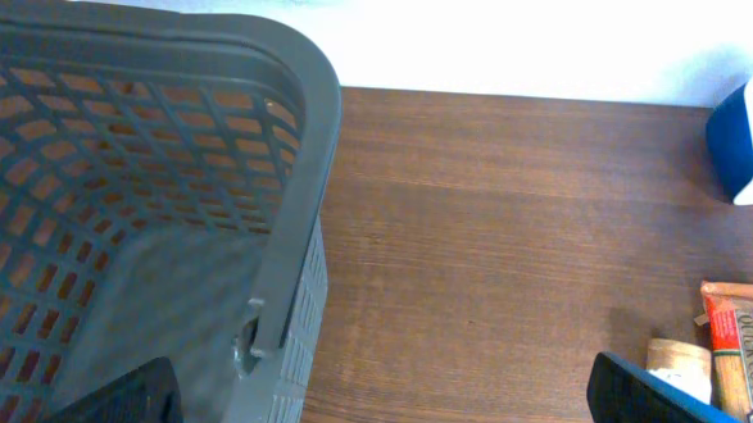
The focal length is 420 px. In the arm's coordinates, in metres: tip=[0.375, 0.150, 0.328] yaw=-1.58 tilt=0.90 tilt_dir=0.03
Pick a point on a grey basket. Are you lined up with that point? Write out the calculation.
Grey basket: pixel (200, 237)
Spot straight below the gripper: (401, 418)
Gap right in the image: about -0.226 m
Gap up in the image: about 0.185 m
Image right, in the arm's axes = (cos(yaw), sin(yaw)) = (cos(-1.58), sin(-1.58)) = (-0.009, -1.000)
Image up, in the arm's axes = (-sin(yaw), cos(yaw)) = (1.000, -0.009)
Move = gap right * image right + gap up * image up = -0.226 * (-0.009, -1.000) + 0.185 * (1.000, -0.009) = (0.187, 0.224) m
Target = tip + move = (0.375, 0.150) + (0.187, 0.224) = (0.562, 0.374) m
Distance to move = sqrt(0.187^2 + 0.224^2) = 0.292 m
Lined up (within 0.02 m)? 0.292 >= 0.02, so no
